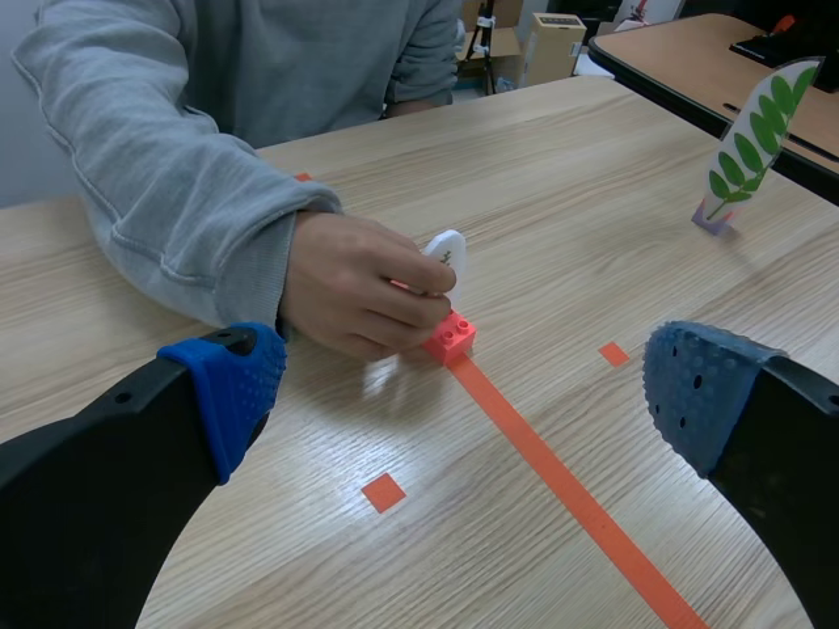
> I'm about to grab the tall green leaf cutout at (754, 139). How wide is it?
5.0 centimetres
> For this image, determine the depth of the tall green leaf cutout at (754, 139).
47.1 centimetres
